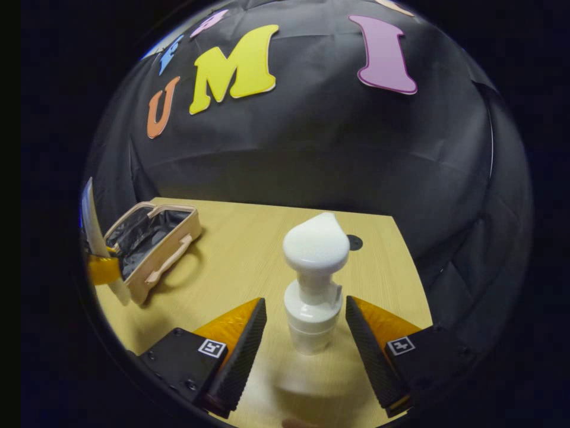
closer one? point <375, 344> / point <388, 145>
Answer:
point <375, 344>
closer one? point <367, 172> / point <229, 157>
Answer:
point <367, 172>
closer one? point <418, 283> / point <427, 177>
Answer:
point <418, 283>
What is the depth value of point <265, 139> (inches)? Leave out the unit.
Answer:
22.4
